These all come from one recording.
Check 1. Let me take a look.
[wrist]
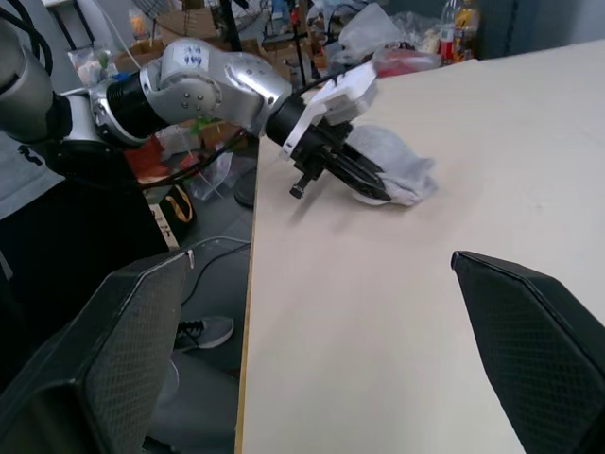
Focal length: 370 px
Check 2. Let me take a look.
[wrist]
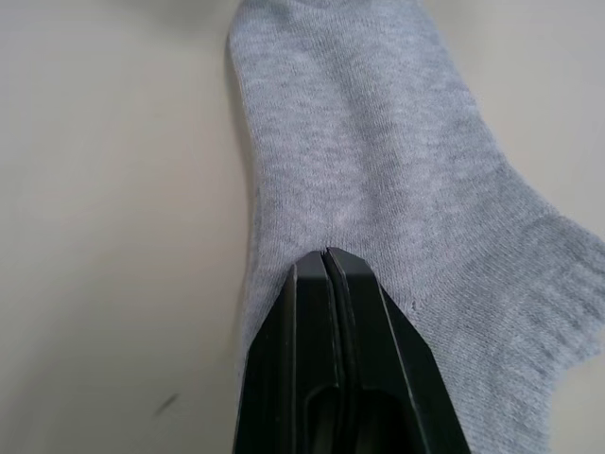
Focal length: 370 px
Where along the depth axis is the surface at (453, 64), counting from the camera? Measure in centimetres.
13
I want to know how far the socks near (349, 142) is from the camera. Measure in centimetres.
11
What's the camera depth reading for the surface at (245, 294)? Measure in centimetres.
10
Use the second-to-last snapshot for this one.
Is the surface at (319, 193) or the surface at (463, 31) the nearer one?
surface at (319, 193)
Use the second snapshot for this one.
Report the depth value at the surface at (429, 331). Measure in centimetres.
9
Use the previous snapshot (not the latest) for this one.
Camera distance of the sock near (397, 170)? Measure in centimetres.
37
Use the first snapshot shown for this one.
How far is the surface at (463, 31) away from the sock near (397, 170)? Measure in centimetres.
86
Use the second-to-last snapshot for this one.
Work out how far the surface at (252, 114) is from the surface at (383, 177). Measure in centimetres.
14
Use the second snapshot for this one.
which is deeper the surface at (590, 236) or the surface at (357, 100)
surface at (357, 100)
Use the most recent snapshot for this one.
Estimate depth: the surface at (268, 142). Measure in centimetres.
11
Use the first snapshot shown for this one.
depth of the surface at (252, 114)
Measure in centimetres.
35
